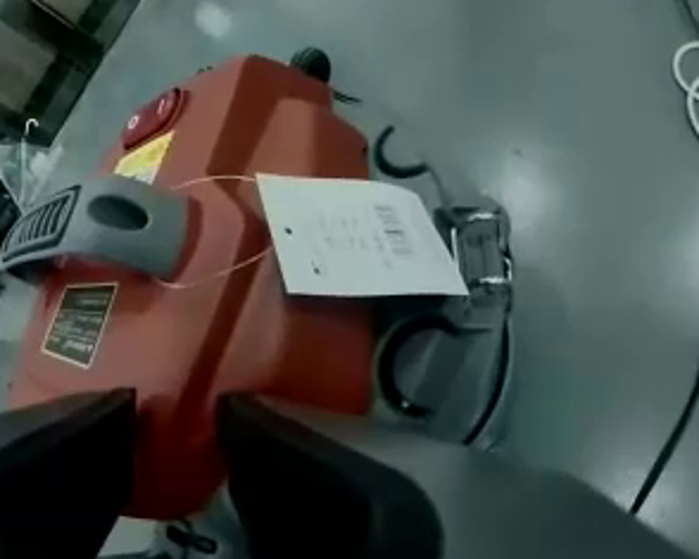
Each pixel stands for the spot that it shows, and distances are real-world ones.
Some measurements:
How far do you reckon point x=400, y=51 is from point x=96, y=93? A rough figure will do.
=> About 2.1 m
Less than 3 m from the camera: is that where point x=181, y=46 is? Write 1 for yes and 0 for no.
=> 1
Tell me if point x=77, y=3 is farther away than point x=400, y=51. Write 1 for yes and 0 for no.
=> 1
what is distance of point x=96, y=93 to the camera
A rough figure will do.
=> About 1.7 m
From where this photo was taken, how far away is point x=112, y=84? A rough figure will do.
=> About 1.5 m
Depth reading at point x=15, y=53? A rough figure will do.
=> About 1.4 m
How far does the camera sit from point x=43, y=189? A rough figure will do.
=> About 1.6 m
